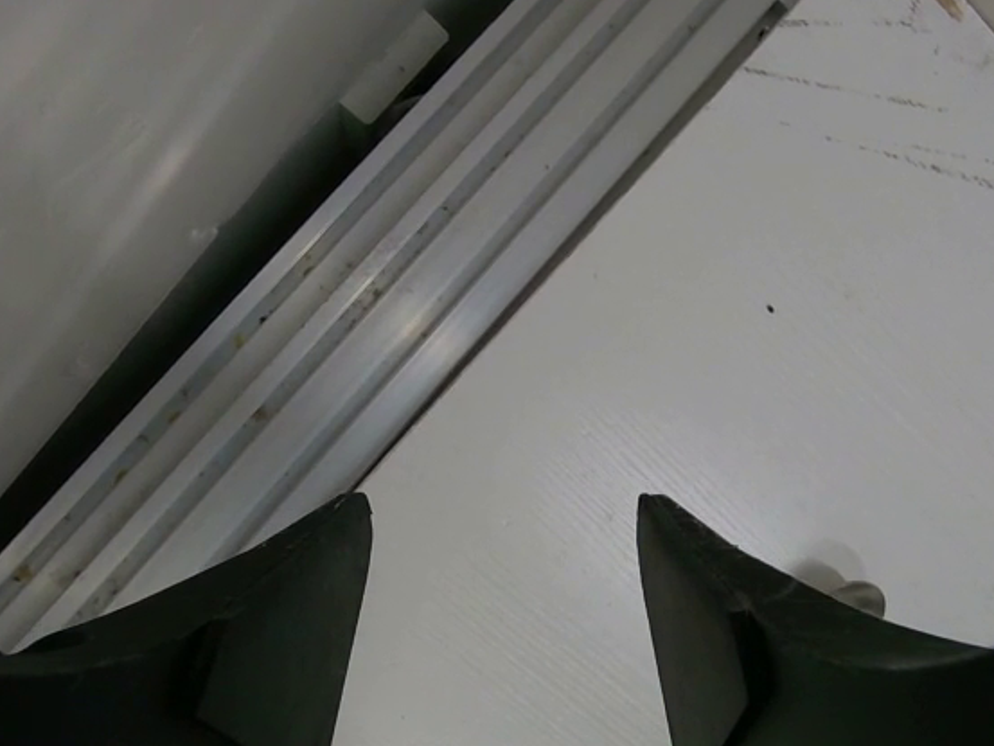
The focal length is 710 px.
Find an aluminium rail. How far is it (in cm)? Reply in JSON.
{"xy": [398, 297], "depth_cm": 35.2}
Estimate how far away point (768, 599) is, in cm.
8.7
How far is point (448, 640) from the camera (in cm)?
33.9
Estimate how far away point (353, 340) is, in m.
0.348
